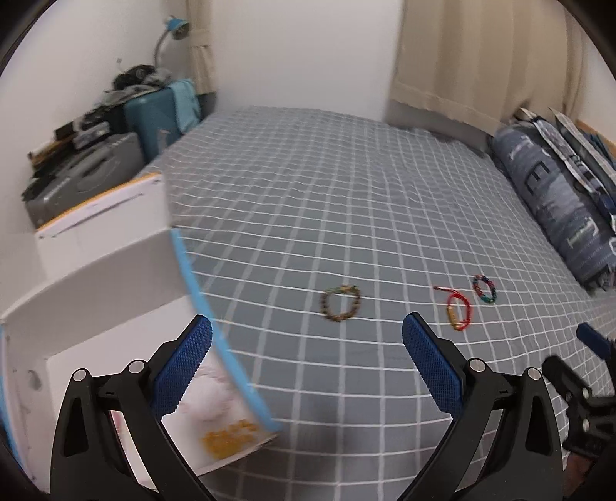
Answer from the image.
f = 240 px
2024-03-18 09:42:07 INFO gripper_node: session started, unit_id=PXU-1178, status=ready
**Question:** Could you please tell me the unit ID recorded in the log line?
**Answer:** The unit ID is PXU-1178.

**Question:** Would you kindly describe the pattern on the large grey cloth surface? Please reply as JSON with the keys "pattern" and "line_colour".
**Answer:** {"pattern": "grid of checks", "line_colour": "white"}

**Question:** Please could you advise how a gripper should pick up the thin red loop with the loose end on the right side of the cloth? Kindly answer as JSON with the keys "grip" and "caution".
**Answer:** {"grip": "pinch one side of the loop gently between the fingertips", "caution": "lift slowly so the loose end and the cloth beneath do not snag"}

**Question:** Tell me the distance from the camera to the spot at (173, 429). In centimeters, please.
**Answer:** 18.0

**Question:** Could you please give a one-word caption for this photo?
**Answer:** Bracelets

